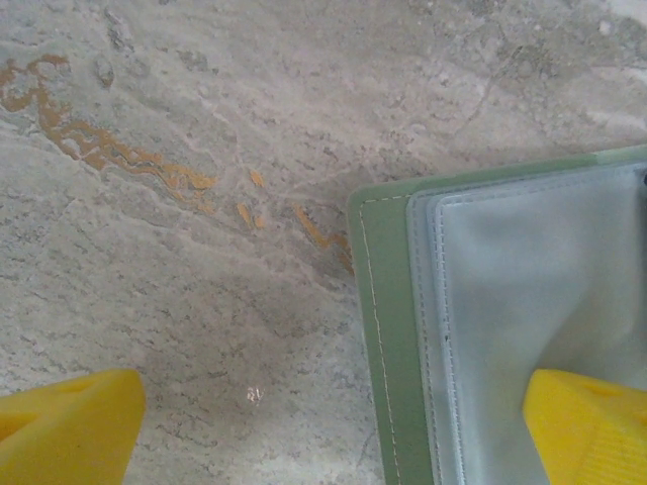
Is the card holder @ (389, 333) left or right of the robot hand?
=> right
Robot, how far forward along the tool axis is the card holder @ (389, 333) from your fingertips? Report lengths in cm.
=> 1.1 cm
